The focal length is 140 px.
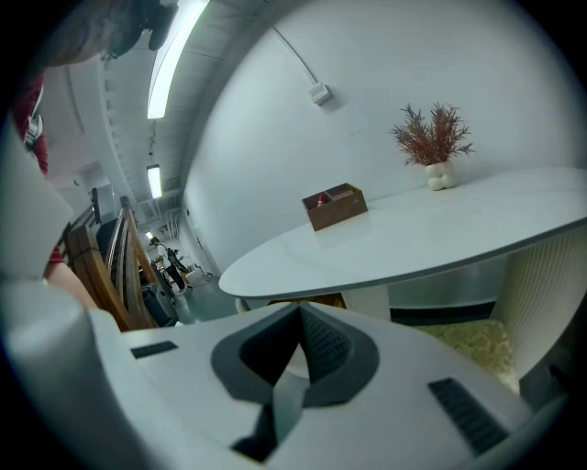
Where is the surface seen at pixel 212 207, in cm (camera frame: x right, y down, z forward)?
(-122.0, -36.2, 179.7)

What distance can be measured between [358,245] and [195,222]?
3.530m

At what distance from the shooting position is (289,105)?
0.643 m

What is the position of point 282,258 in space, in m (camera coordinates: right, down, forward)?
(-0.035, 0.063, 0.326)

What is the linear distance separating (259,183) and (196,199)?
6.447ft

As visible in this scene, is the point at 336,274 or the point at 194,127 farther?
the point at 194,127

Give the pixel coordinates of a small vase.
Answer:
[439, 173]

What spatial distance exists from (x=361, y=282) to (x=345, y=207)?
0.347m

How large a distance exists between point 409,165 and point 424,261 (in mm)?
571

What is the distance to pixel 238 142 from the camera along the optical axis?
1007mm

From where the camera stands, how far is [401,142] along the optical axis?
1.198ft

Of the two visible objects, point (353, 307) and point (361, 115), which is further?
point (361, 115)

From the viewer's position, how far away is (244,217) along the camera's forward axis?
52.49 inches

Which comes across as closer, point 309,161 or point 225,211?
point 309,161

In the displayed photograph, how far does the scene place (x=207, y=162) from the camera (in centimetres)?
147.1

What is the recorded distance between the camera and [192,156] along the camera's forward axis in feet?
5.819

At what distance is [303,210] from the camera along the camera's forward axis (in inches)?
34.60

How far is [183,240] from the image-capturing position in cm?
488.8
